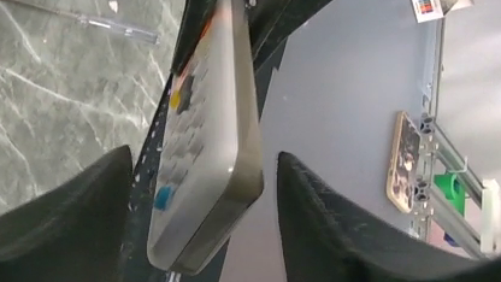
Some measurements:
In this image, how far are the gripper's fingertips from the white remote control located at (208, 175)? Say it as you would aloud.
four centimetres
